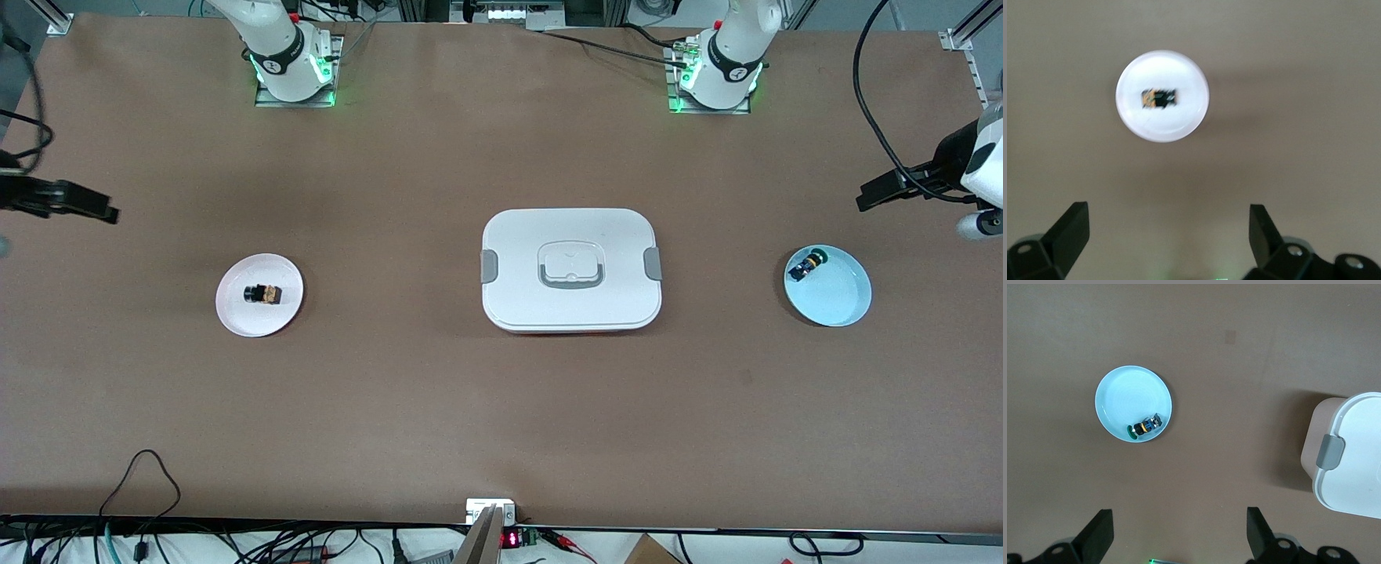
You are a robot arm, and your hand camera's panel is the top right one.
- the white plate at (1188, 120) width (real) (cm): 18.8
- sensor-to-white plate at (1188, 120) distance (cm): 56.6
